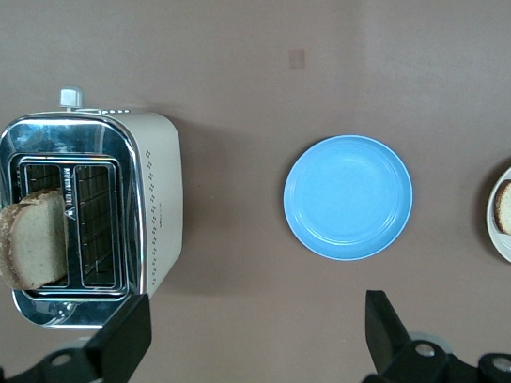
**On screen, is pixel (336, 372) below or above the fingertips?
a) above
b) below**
b

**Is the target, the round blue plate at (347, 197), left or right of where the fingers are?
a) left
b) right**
b

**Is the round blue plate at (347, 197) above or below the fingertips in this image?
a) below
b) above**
b

